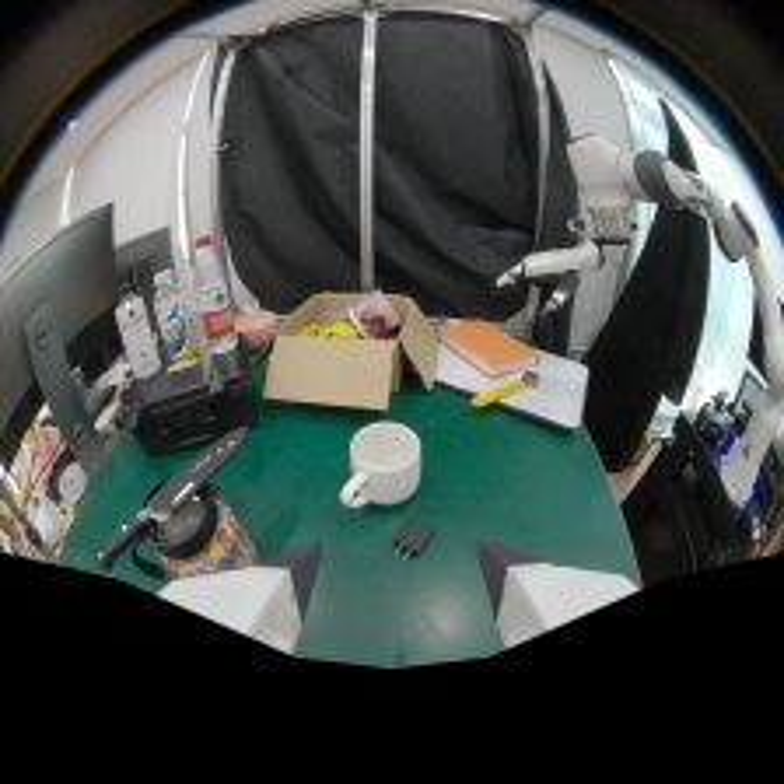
I'd like to know the width of the white mug at column 386, row 456. (in cm) Leave out the unit. -> 8.0
From where the camera stands, is the cardboard box at column 327, row 372 or the orange book at column 488, row 348 closer? -> cardboard box
How far off is the orange book at column 488, row 348 from the cardboard box at column 327, row 372 (cm)? Leave out the unit. -> 37.1
